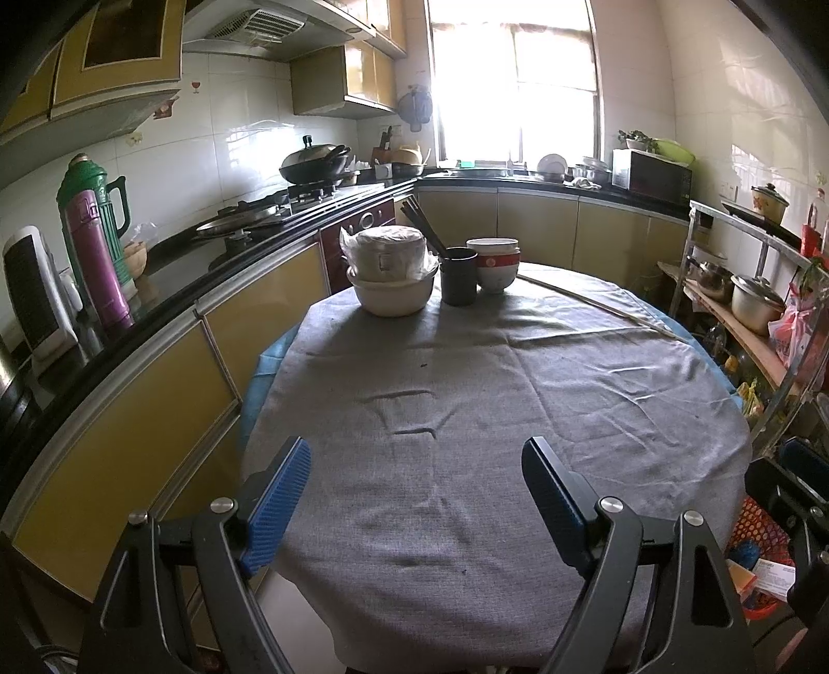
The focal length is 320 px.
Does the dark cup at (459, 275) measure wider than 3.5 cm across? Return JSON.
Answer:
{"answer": true}
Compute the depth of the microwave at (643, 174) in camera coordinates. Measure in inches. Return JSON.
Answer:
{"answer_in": 47.6}
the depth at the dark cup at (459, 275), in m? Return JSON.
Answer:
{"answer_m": 0.609}
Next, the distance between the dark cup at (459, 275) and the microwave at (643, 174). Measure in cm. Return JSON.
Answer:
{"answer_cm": 158.4}
